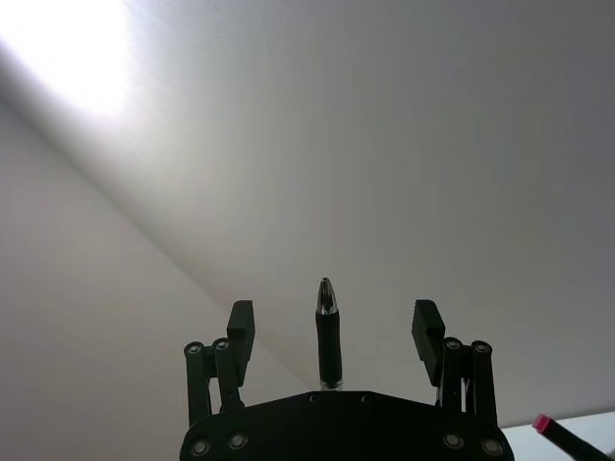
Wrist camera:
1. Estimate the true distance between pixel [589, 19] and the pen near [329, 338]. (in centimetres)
approximately 28.0 centimetres
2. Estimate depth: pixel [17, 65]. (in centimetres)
approximately 91.4 centimetres
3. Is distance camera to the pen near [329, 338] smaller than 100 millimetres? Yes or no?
no
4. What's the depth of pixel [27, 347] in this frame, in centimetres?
approximately 76.8 centimetres
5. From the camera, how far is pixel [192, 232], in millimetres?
approximately 859 millimetres
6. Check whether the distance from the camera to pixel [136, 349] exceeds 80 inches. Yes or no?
no
